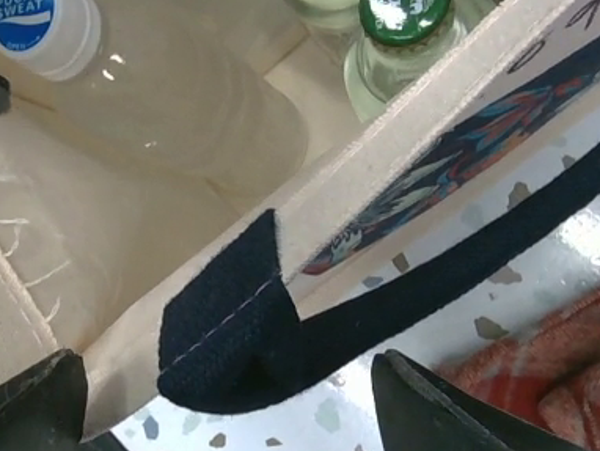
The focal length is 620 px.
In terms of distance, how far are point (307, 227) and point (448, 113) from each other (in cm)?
3.2

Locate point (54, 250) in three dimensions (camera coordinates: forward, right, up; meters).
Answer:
(0.181, -0.074, -0.007)

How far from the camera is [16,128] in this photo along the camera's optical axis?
0.199 metres

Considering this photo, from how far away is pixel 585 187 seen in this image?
20.9 centimetres

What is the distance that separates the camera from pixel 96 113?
0.224 meters

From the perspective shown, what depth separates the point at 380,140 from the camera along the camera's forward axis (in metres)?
0.117

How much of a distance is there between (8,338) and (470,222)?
0.259 meters

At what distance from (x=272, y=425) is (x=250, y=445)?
0.80 inches

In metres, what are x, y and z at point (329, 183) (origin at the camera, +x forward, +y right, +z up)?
(0.118, 0.005, 0.008)

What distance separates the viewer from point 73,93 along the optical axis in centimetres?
21.4

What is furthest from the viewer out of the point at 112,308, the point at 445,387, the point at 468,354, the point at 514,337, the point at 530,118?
the point at 468,354

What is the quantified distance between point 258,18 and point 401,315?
249mm

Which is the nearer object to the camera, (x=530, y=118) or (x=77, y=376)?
(x=77, y=376)

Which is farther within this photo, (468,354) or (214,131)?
(468,354)

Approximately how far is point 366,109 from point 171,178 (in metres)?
0.092

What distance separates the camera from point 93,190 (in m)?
0.216

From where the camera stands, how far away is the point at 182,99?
0.815 ft

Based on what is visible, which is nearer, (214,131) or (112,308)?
(112,308)

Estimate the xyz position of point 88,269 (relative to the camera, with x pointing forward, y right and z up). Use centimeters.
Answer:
(18.9, -6.6, -1.4)

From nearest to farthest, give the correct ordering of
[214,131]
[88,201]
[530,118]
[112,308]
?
[112,308]
[88,201]
[530,118]
[214,131]

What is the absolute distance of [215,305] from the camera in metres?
0.122

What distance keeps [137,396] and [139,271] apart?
0.082 meters

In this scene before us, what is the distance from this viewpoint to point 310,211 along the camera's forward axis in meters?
0.118
